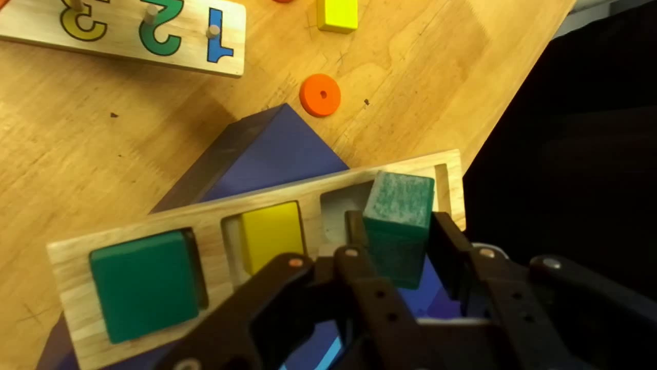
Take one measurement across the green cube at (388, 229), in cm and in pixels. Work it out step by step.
True size ~ 2.5 cm
Endpoints: (364, 226), (429, 234)
Apparent size = sqrt((429 - 364)**2 + (234 - 226)**2) = 65 px
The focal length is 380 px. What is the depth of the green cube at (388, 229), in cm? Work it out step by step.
Distance = focal length * true size / apparent size = 380 * 2.5 / 65 = 14.6 cm
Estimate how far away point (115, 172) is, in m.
0.26
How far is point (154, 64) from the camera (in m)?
0.27
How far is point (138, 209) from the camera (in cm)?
27.2
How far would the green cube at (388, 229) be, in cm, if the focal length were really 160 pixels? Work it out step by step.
Distance = focal length * true size / apparent size = 160 * 2.5 / 65 = 6.2 cm
